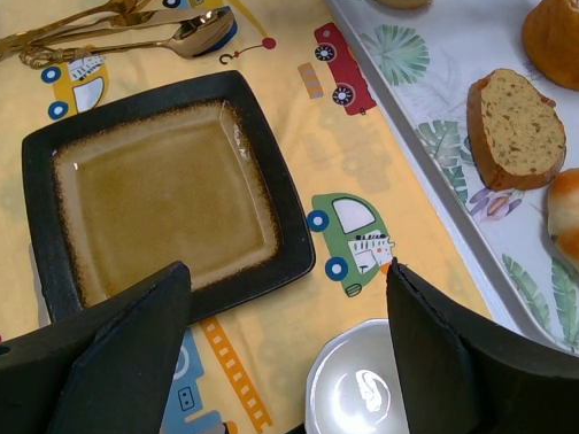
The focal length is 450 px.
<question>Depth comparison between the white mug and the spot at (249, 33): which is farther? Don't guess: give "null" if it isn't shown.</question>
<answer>the spot at (249, 33)</answer>
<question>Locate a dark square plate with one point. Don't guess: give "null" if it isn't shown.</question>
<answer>(157, 194)</answer>
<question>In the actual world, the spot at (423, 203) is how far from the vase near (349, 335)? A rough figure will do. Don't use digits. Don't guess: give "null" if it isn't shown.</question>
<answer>null</answer>
